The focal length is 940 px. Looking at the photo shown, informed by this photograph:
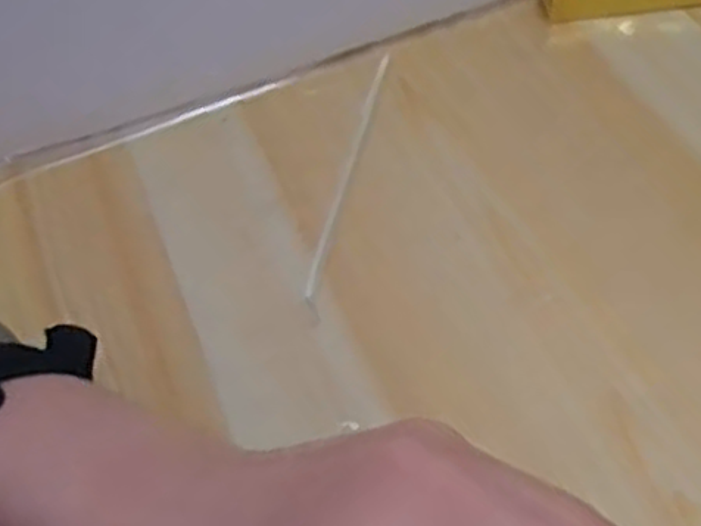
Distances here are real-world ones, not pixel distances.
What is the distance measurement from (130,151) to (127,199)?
0.089 ft

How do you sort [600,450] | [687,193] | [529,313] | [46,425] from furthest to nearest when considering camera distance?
[687,193] → [529,313] → [600,450] → [46,425]

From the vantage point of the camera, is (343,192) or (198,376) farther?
(343,192)

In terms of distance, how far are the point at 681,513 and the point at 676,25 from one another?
23.9 cm

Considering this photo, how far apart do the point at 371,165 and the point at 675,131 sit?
0.135m

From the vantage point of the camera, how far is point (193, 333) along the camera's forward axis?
350 millimetres

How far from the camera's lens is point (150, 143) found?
1.331 ft

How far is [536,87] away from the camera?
0.425 m

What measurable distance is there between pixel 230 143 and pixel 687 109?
0.202 meters

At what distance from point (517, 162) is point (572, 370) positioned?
102 mm

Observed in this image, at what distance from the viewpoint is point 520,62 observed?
17.04 inches

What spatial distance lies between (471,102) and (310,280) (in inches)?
4.80

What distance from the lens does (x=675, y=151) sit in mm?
402

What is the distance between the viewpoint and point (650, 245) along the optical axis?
0.372m

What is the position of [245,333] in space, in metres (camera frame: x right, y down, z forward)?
(-0.038, 0.025, 0.347)

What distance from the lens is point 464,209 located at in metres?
0.380

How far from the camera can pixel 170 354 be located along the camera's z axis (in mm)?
346

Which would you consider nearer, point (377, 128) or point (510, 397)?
point (510, 397)

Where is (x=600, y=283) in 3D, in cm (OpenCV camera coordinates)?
(9.5, 0.7, 36.2)

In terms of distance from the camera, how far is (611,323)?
35.0cm

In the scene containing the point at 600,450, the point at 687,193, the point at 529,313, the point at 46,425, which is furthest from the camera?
the point at 687,193

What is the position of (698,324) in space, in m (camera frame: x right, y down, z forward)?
(0.127, 0.022, 0.349)

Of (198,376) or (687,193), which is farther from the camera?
(687,193)
